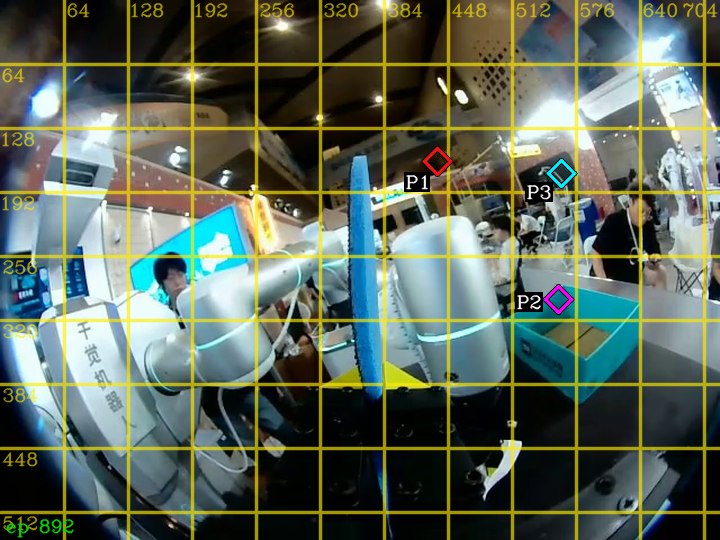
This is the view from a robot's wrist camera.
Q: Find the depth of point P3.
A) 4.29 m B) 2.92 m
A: A
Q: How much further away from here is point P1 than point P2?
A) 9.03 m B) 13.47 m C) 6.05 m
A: C
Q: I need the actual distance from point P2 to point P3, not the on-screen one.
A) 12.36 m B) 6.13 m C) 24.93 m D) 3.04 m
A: B
